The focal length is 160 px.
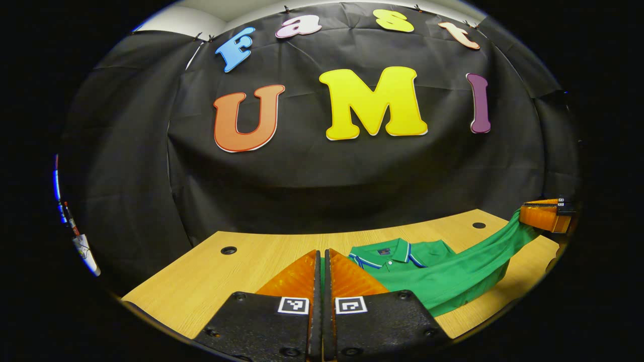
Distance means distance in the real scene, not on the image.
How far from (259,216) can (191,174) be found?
1.215ft

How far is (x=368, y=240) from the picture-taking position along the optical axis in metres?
0.44

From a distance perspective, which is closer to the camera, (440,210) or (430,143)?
(430,143)

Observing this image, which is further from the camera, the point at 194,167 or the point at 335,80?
the point at 194,167

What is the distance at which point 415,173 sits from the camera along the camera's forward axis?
473 mm

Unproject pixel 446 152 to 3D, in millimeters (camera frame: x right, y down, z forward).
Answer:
(432, -124, 428)

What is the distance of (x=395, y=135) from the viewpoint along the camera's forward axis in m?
0.45

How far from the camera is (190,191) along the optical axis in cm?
53.0

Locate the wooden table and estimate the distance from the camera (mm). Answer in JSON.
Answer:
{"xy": [221, 284], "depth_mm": 248}

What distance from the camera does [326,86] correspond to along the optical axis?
1.497ft

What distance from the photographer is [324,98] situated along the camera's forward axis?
0.47 metres

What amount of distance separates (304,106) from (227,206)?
1.666 feet

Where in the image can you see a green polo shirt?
(443, 279)

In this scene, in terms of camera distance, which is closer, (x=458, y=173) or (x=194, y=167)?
(x=458, y=173)

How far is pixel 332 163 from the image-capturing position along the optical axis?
0.51 m

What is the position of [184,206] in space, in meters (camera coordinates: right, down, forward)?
(-0.608, 0.113, 0.523)

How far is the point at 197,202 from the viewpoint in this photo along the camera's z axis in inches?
21.34

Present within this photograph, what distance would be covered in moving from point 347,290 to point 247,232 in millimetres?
608

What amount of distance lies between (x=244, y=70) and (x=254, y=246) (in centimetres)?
78.3
